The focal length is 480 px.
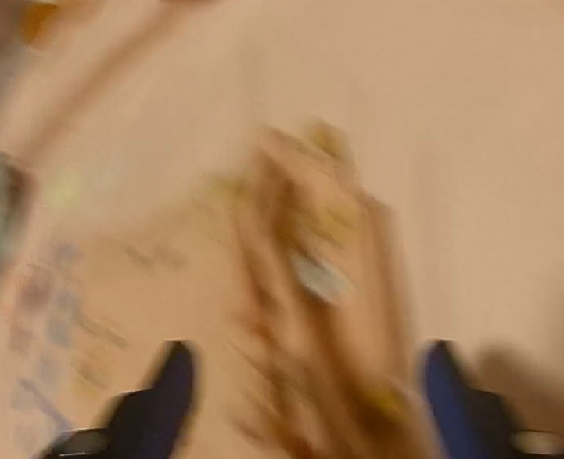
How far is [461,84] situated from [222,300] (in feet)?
0.456

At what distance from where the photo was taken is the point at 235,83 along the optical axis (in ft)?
1.071

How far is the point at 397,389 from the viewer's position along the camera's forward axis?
150 millimetres

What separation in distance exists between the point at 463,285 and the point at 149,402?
10.9 cm

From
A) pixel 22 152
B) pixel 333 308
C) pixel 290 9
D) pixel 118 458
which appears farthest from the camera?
pixel 22 152

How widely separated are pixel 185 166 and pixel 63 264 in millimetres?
185

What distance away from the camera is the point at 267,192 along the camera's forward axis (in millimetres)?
218

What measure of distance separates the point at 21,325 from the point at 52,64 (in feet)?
1.144

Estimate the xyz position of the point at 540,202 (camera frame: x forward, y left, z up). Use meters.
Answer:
(0.145, -0.086, 0.009)

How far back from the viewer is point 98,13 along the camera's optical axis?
534 mm

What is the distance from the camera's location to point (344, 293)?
17.3cm

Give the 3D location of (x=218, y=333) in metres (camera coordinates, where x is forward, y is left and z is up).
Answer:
(0.203, 0.027, -0.044)

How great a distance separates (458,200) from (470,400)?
9.7 centimetres

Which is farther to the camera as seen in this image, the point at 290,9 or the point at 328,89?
the point at 290,9

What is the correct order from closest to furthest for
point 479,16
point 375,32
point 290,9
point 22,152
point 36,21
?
1. point 479,16
2. point 375,32
3. point 290,9
4. point 22,152
5. point 36,21

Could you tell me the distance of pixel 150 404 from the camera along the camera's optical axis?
0.092 meters

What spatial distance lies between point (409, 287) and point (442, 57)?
11.0 cm

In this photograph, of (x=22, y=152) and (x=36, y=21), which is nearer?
(x=22, y=152)

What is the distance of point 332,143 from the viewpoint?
0.226 metres

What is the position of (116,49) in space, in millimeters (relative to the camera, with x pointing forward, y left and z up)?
(518, 197, 209)

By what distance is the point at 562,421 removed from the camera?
0.365 feet

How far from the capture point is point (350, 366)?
16.1 cm

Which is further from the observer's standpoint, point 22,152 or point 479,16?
point 22,152
